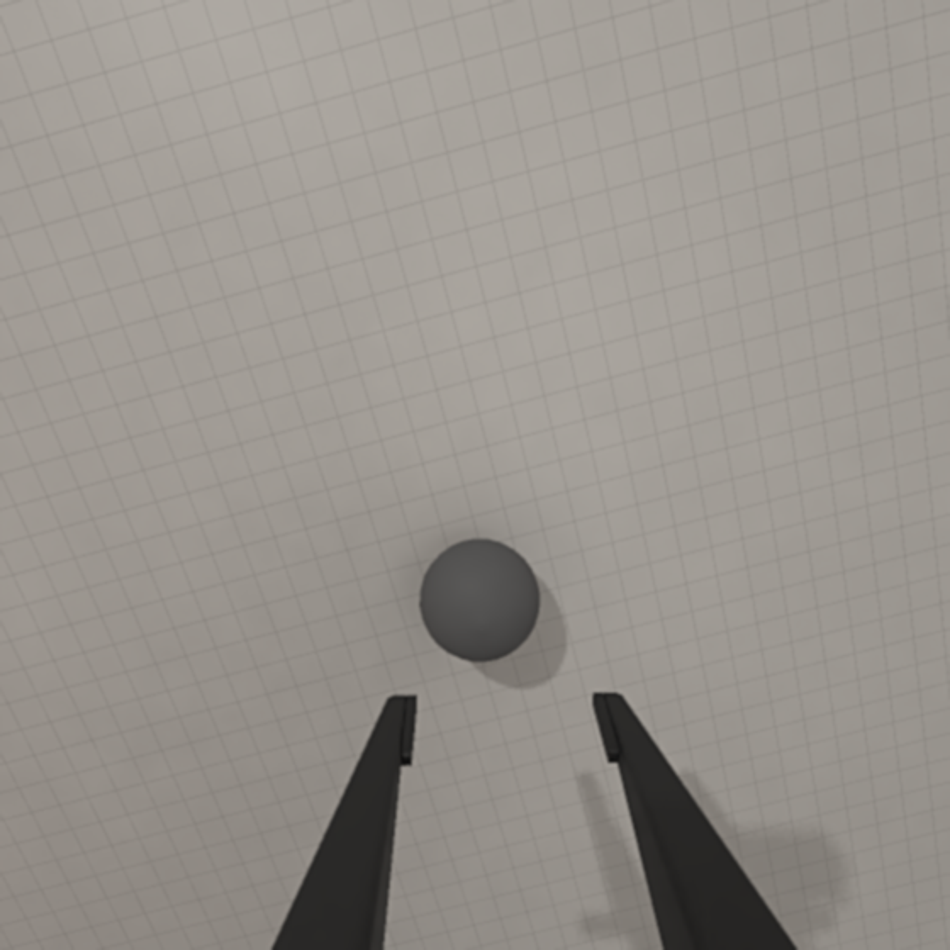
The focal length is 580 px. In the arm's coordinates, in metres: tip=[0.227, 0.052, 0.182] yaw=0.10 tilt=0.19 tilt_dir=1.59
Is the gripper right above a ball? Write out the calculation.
Ball: pixel (479, 599)
Spot straight below the gripper: (479, 520)
Gap right in the image ≈ -0.002 m
Gap up in the image ≈ -0.018 m
Image right, in the arm's axes = (cos(yaw), sin(yaw)) = (cos(0.10), sin(0.10)) = (0.995, 0.100)
Image up, in the arm's axes = (-sin(yaw), cos(yaw)) = (-0.100, 0.995)
Move = gap right × image right + gap up × image up = -0.002 × (0.995, 0.100) + (-0.018) × (-0.100, 0.995) = (0.000, -0.018) m
Target = tip + move = (0.227, 0.052) + (0.000, -0.018) = (0.227, 0.034) m
Distance to move = √(0.000² + (-0.018)²) = 0.018 m
Lined up (within 0.02 m)? 0.018 < 0.02, so yes
